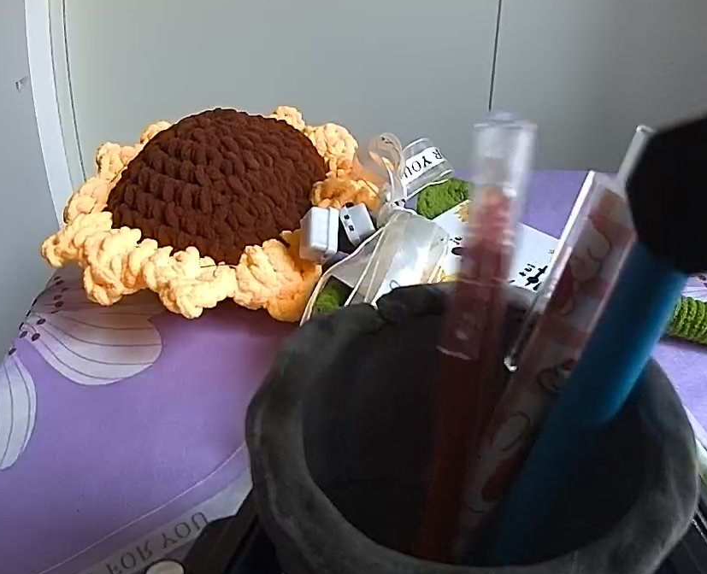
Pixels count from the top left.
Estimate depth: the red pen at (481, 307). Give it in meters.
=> The camera is 0.091 m from the red pen at (481, 307).
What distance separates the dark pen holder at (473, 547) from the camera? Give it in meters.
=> It's 0.087 m away.
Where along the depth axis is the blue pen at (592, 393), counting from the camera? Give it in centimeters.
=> That's 6.9 cm.
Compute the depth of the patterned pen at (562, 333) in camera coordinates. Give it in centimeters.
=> I'd say 7.5 cm.
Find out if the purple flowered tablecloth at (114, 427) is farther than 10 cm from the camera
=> yes
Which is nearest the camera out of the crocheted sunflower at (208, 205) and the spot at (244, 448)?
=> The spot at (244, 448) is nearer the lens.
